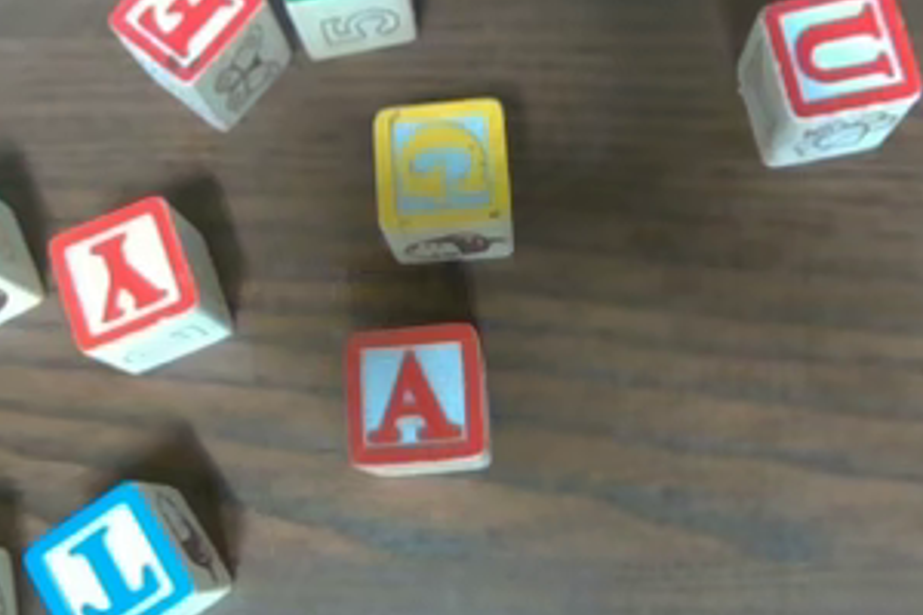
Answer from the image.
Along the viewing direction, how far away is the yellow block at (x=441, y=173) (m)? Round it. 0.23m
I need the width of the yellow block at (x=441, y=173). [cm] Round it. 3cm
